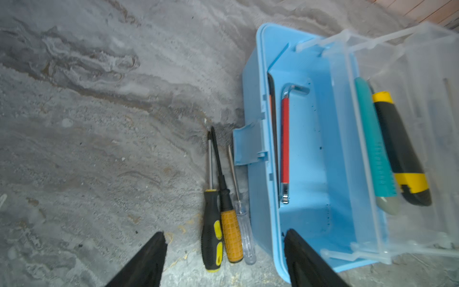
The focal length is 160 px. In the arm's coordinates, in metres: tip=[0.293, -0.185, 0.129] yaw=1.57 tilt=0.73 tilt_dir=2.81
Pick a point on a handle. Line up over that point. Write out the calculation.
Handle: pixel (211, 236)
Going straight down, the gripper lands at: (197, 211)
Gap right in the image ≈ 0.013 m
Gap up in the image ≈ -0.024 m
Image right, in the arm's axes = (cos(yaw), sin(yaw)) = (cos(1.57), sin(1.57)) = (0.001, 1.000)
Image up, in the arm's axes = (-sin(yaw), cos(yaw)) = (-1.000, 0.001)
Move = gap right × image right + gap up × image up = 0.013 × (0.001, 1.000) + (-0.024) × (-1.000, 0.001) = (0.024, 0.013) m
New position = tip + move = (0.293, -0.185) + (0.024, 0.013) = (0.317, -0.172) m
Length of the move = √(0.024² + 0.013²) = 0.027 m
Lined up to begin with (within 0.02 m)? 0.027 ≥ 0.02, so no
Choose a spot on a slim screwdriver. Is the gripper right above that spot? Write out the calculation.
Slim screwdriver: pixel (230, 225)
Going straight down, the gripper lands at: (197, 211)
Gap right in the image ≈ 0.038 m
Gap up in the image ≈ -0.015 m
Image right, in the arm's axes = (cos(yaw), sin(yaw)) = (cos(1.57), sin(1.57)) = (0.001, 1.000)
Image up, in the arm's axes = (-sin(yaw), cos(yaw)) = (-1.000, 0.001)
Move = gap right × image right + gap up × image up = 0.038 × (0.001, 1.000) + (-0.015) × (-1.000, 0.001) = (0.015, 0.038) m
New position = tip + move = (0.293, -0.185) + (0.015, 0.038) = (0.308, -0.147) m
Length of the move = √(0.015² + 0.038²) = 0.041 m
Lined up (within 0.02 m)? 0.041 ≥ 0.02, so no
